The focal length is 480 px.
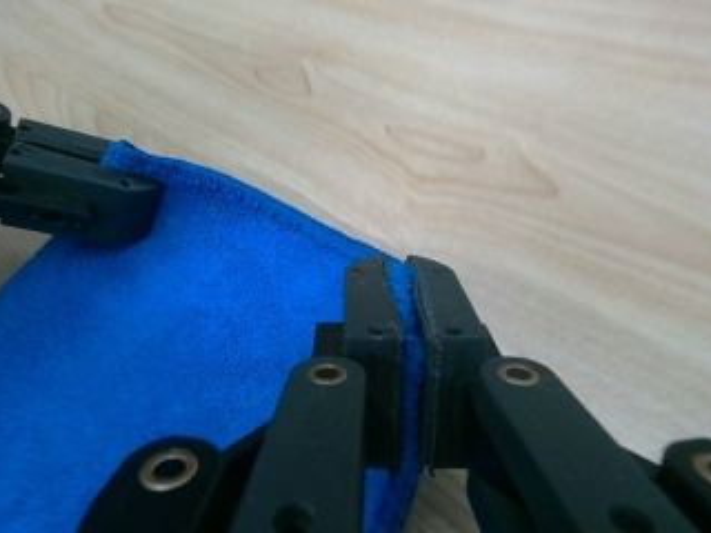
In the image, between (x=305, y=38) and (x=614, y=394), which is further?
(x=305, y=38)

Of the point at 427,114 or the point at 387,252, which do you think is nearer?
the point at 387,252

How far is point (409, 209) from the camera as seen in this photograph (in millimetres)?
150

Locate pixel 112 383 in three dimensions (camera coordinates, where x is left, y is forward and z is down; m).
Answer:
(0.064, 0.126, 0.031)

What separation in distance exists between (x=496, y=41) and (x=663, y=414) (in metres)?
0.14

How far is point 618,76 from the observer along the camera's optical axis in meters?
0.16

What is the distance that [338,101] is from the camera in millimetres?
181

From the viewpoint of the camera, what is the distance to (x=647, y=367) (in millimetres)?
113

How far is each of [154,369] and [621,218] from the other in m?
0.13

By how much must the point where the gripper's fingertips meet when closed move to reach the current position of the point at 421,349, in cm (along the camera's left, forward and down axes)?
(-0.3, -2.9, 0.8)

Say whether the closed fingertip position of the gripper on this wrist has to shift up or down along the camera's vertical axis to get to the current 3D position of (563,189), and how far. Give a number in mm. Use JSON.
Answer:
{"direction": "up", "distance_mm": 29}

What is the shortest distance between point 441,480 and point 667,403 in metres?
0.06

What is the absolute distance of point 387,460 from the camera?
3.10 inches

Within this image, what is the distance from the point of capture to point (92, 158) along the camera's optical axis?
5.62 inches

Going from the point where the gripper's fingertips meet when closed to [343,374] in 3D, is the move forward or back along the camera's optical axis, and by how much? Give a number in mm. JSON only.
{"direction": "back", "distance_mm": 42}

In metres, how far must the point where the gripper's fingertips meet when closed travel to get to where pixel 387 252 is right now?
0.03

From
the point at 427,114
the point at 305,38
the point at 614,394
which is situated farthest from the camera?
the point at 305,38

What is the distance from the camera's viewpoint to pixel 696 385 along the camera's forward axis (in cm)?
10.9

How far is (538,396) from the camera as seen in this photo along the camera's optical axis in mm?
65

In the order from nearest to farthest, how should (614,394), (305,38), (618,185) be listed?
(614,394) → (618,185) → (305,38)

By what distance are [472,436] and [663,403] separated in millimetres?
62

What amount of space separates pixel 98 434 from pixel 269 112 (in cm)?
12.6

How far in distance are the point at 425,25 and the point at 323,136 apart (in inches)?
2.59

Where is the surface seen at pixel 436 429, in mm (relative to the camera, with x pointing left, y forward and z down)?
(-13, 78, 26)

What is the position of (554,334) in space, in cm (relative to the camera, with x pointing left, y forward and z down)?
(-5.0, 12.2, 1.7)

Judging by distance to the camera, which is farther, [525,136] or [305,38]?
[305,38]

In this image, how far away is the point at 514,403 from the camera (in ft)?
0.21
